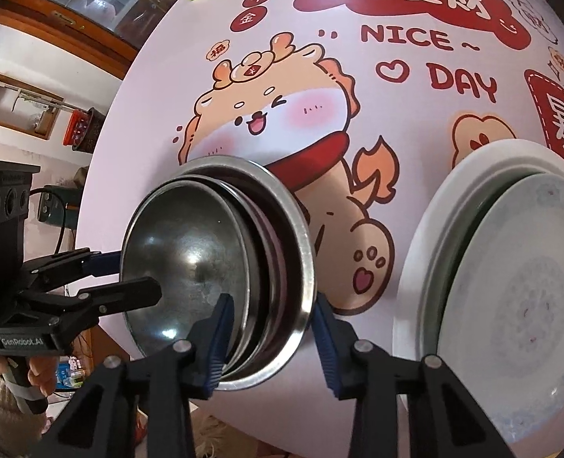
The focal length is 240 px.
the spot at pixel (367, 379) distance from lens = 2.3 inches
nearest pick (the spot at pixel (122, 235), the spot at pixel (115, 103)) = The spot at pixel (122, 235)
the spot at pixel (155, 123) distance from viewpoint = 10.4 inches
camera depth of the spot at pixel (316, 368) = 6.0 inches
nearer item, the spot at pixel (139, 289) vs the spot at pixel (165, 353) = The spot at pixel (165, 353)
